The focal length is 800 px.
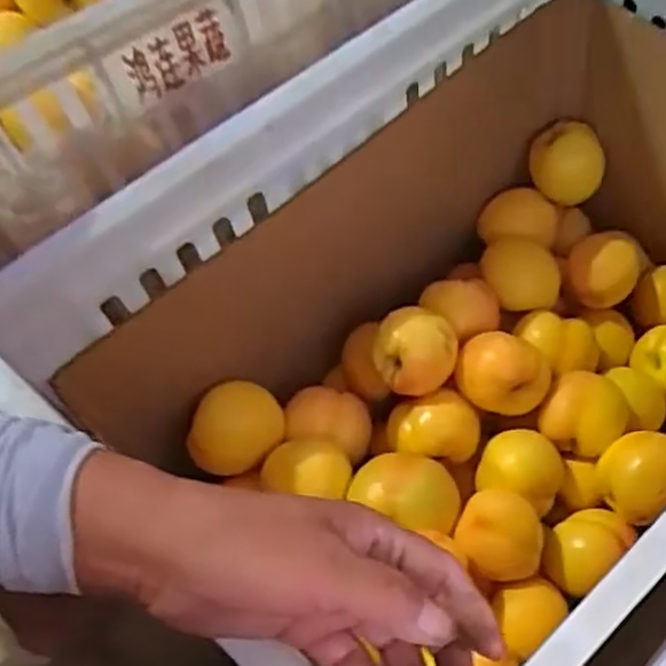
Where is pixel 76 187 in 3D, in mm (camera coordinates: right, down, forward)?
(-176, -99, 656)

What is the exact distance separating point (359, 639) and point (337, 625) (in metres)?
0.013

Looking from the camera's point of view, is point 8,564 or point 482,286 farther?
point 482,286

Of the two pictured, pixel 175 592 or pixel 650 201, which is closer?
pixel 175 592

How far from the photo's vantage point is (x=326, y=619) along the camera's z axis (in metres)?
0.331

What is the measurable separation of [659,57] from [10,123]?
0.443 m

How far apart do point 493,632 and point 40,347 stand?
0.313 meters

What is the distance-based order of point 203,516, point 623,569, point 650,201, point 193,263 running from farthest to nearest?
point 650,201
point 193,263
point 623,569
point 203,516

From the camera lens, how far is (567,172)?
66.7 cm

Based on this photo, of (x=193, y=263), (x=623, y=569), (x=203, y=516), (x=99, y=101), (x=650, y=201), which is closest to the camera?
(x=203, y=516)

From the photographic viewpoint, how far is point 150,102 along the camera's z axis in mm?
645

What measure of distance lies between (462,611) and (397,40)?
360mm

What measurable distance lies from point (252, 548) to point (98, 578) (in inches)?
2.43

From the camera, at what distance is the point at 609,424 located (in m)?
0.560

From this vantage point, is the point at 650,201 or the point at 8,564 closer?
the point at 8,564

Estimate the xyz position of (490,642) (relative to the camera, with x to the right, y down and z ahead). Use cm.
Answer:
(6.4, 12.7, 31.1)

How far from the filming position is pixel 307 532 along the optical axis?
29.1 cm

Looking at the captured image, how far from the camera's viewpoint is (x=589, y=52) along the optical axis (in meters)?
0.601

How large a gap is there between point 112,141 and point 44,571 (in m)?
0.411

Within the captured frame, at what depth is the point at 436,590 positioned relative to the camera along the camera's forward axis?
317 millimetres

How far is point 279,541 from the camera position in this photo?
28.6 cm

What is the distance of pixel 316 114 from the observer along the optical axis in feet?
1.699

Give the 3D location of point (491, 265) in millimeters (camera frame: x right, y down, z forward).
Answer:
(130, -53, 647)
